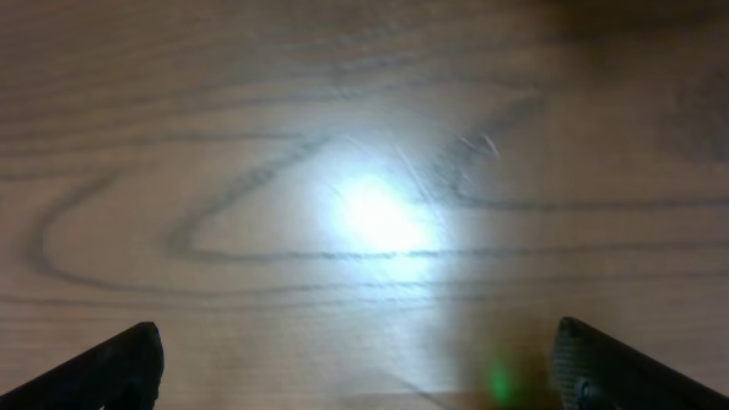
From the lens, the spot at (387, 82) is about 15.6 cm away.
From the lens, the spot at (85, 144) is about 18.5 cm away.
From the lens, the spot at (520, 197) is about 17.2 cm away.
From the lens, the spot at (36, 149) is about 19.0 cm away.
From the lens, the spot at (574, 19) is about 13.9 cm away.
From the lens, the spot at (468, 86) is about 15.3 cm away.
